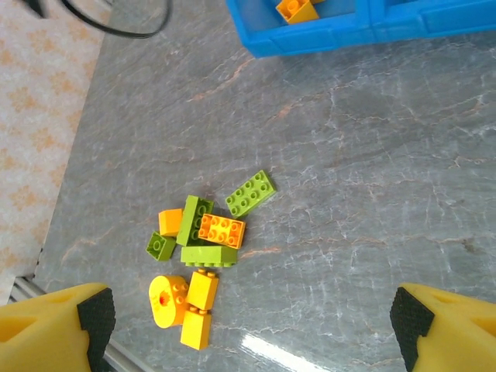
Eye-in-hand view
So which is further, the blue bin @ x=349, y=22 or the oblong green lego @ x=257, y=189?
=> The oblong green lego, it's more distant.
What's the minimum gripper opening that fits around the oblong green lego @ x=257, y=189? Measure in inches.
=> I'd put it at 1.2 inches.
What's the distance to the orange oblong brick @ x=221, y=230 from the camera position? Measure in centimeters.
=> Maybe 36.5 centimeters.
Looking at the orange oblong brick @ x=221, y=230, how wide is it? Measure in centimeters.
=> About 3.0 centimeters across.
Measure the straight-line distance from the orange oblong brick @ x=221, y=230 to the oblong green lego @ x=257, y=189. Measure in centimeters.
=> ~6.6 centimeters
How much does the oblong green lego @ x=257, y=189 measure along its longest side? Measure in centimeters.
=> Approximately 6.2 centimeters.
